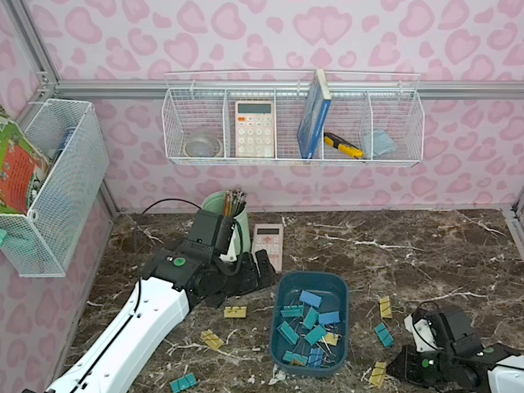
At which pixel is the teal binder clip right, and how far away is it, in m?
(387, 338), 0.959 m
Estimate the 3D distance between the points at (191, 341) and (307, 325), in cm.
26.6
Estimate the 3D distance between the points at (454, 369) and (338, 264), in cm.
48.2
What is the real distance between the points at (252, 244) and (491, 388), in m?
0.684
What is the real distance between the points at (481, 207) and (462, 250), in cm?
19.0
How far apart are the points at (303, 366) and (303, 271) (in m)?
0.279
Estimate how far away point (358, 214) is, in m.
1.225
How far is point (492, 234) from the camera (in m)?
1.175
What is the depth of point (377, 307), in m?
1.020
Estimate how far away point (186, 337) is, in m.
0.977
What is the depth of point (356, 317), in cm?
101.1
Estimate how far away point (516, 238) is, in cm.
118.3
